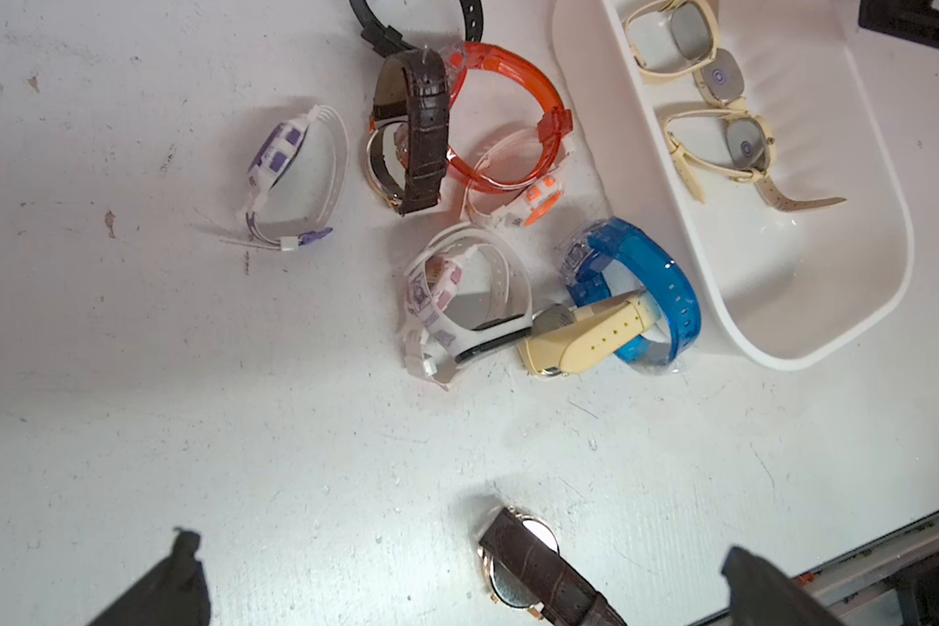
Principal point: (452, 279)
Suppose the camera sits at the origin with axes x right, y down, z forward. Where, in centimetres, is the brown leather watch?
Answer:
(3.8, 12.1, 22.3)
